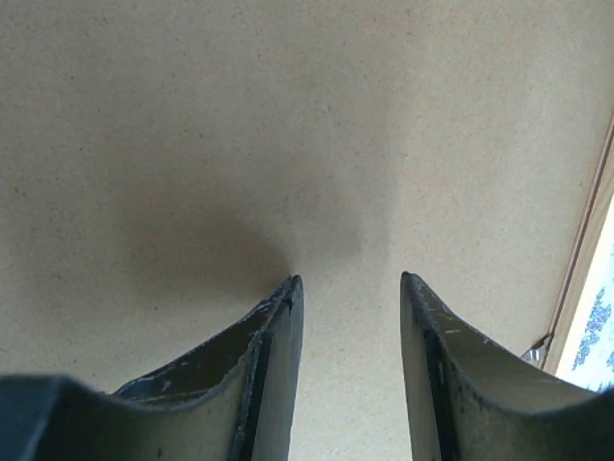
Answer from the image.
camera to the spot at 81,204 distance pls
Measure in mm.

119 millimetres

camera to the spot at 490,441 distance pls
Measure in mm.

50 millimetres

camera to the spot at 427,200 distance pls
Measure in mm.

176 millimetres

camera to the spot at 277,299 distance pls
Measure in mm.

125 millimetres

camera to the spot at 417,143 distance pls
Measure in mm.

164 millimetres

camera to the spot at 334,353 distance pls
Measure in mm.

181 millimetres

